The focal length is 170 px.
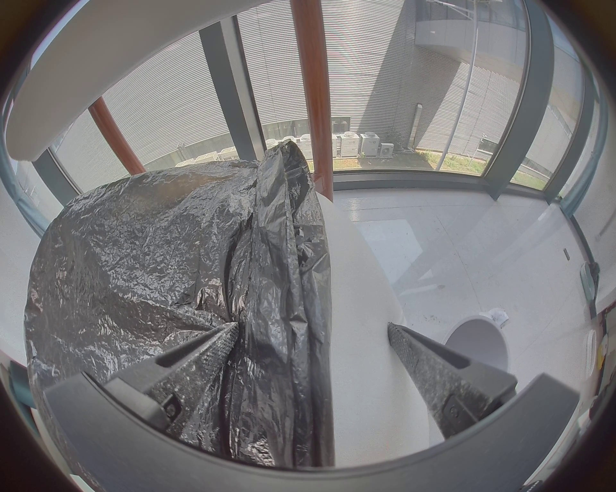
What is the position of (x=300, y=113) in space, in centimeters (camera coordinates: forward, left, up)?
(55.1, 2.7, 52.5)

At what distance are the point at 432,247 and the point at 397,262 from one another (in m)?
0.206

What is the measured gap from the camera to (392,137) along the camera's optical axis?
637 mm

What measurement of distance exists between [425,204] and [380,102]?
0.551 metres

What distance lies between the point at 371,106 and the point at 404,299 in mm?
757

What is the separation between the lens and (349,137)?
644mm

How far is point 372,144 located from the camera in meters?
0.668

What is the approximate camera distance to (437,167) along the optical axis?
744mm

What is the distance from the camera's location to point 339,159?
0.729 meters

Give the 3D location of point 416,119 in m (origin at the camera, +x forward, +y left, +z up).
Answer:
(0.557, -0.496, 0.575)

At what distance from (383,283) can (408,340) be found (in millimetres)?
48

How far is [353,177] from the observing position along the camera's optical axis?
78.3cm

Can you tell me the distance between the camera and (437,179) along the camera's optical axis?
2.497ft

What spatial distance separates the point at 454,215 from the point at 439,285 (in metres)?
0.489

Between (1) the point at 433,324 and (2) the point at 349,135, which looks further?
(2) the point at 349,135

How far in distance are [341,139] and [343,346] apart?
784 mm

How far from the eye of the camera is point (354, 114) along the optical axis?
560mm

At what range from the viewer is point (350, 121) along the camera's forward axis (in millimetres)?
587

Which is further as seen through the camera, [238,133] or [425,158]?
[425,158]

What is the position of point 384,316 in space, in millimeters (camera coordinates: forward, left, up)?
(97, -50, -46)

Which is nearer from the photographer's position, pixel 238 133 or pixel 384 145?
pixel 238 133
